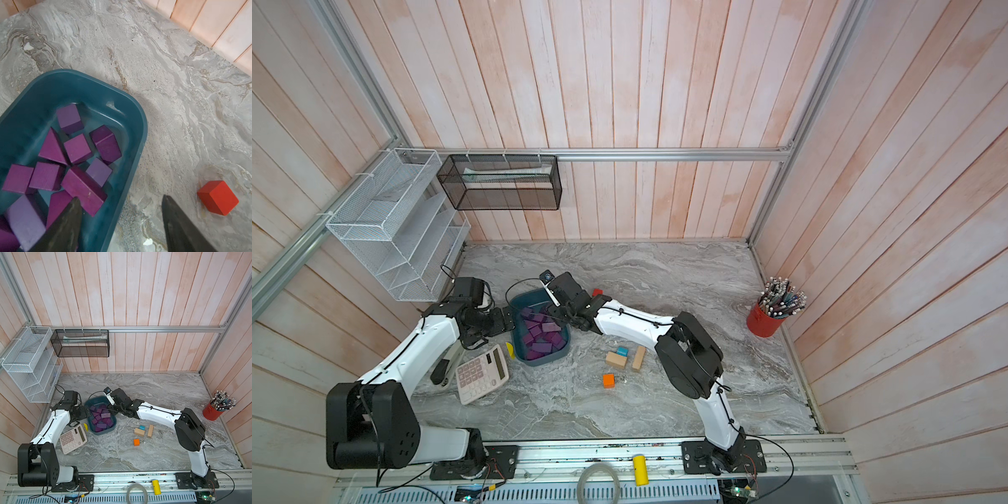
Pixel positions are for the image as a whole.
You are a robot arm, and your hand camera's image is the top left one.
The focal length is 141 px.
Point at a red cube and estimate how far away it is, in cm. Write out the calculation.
Pixel: (217, 197)
Edge pixels: (206, 207), (230, 188)
Size in the image = √((230 − 206)² + (207 − 188)²) = 31 px
Physical size ≈ 4.1 cm
Distance from the camera = focal length × physical size / size in the image = 141 × 4.1 / 31 = 18.6 cm
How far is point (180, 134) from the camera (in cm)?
24.5
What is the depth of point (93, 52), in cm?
30.1
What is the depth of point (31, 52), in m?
0.29
